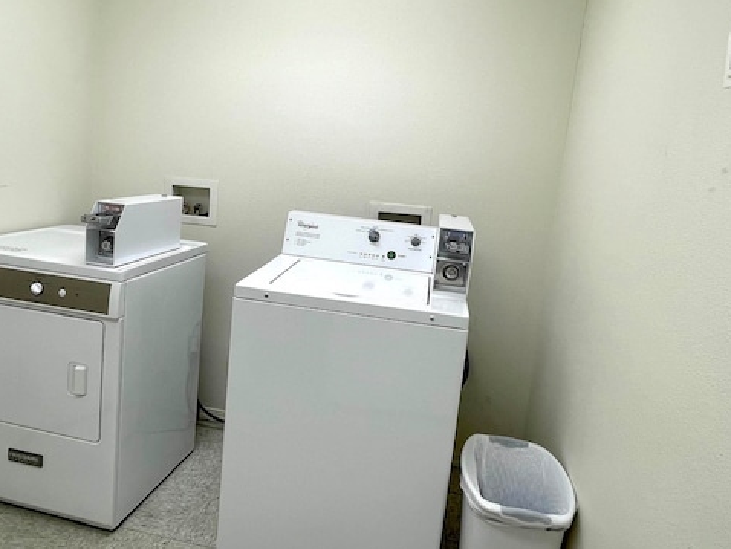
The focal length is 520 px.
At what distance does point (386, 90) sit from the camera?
2.15 meters

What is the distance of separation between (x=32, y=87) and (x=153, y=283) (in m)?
0.97

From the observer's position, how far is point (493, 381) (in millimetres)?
2333

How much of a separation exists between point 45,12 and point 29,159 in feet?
1.91

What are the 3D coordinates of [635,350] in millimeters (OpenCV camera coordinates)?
(600, 167, 1208)

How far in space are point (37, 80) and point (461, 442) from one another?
7.71 ft

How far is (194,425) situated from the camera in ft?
7.53

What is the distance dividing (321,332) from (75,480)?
102 centimetres

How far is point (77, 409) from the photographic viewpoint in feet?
5.46

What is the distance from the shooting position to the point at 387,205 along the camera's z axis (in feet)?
7.26

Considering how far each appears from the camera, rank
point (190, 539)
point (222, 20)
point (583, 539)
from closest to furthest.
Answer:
point (583, 539), point (190, 539), point (222, 20)

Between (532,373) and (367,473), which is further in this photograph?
(532,373)

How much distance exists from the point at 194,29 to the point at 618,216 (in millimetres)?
1871

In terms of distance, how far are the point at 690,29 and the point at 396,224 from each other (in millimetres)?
1085

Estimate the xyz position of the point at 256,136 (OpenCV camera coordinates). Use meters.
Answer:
(-0.49, -0.61, 2.23)

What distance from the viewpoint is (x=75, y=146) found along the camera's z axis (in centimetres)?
221

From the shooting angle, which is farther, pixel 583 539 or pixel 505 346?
pixel 505 346

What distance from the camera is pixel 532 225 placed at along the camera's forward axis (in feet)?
7.18

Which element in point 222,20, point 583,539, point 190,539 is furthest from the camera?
point 222,20

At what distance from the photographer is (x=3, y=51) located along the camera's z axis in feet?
5.74

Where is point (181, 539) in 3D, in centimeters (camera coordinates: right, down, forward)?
(-63, 89, 178)

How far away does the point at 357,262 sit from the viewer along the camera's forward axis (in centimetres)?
194

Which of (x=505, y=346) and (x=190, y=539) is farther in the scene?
(x=505, y=346)
